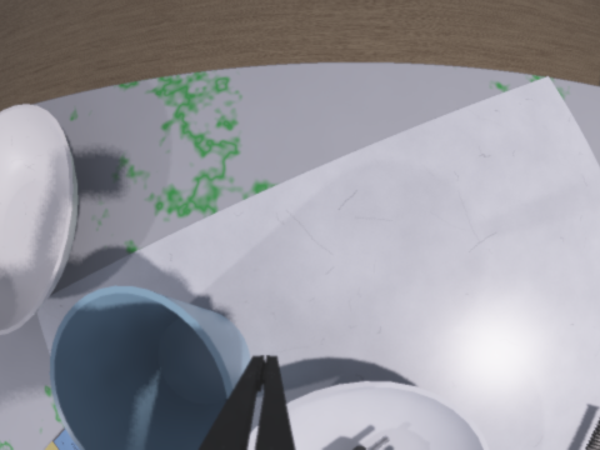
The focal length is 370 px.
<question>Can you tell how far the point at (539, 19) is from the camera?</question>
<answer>121.7 cm</answer>
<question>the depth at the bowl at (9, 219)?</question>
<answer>24.2 cm</answer>
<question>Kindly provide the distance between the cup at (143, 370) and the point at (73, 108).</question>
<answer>21.9 cm</answer>
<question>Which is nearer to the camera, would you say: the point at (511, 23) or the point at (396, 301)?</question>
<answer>the point at (396, 301)</answer>
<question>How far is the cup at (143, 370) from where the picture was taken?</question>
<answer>19.6 cm</answer>
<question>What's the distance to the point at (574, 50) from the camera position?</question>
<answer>117.9 cm</answer>
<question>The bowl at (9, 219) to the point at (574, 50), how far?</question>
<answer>190.5 cm</answer>
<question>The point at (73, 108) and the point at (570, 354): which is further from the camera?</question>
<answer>the point at (73, 108)</answer>
